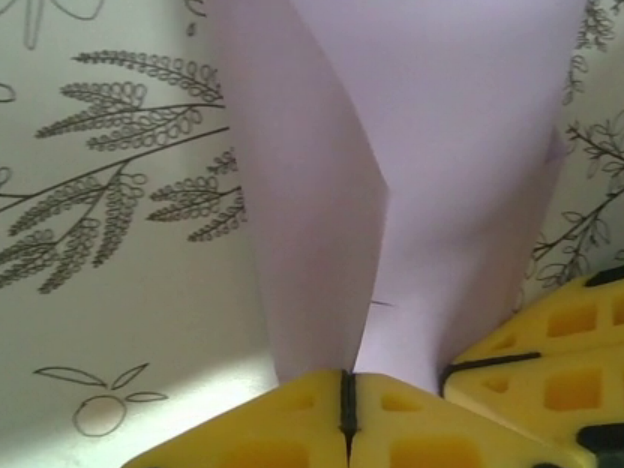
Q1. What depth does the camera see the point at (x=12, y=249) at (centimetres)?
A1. 9.8

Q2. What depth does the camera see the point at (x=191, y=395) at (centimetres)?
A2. 11.3

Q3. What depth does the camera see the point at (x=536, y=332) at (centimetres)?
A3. 11.9

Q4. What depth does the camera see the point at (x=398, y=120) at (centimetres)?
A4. 11.1

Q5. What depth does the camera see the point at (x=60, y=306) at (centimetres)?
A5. 10.2

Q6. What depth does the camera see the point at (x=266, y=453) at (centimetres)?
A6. 7.4

